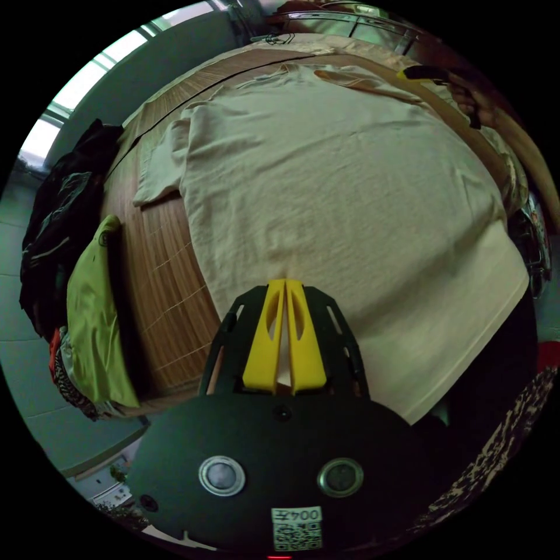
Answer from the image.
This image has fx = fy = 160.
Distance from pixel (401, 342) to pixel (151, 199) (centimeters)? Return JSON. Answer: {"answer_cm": 89.2}
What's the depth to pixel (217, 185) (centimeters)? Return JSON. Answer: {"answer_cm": 38.8}
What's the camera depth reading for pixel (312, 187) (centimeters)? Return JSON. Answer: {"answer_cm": 35.3}
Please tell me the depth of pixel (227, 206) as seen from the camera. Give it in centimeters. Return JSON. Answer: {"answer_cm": 38.5}
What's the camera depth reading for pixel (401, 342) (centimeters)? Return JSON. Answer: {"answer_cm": 32.2}
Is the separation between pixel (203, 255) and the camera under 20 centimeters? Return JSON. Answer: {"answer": false}
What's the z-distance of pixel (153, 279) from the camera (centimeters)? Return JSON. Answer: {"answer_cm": 41.8}
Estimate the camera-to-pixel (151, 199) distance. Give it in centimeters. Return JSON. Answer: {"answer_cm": 42.9}
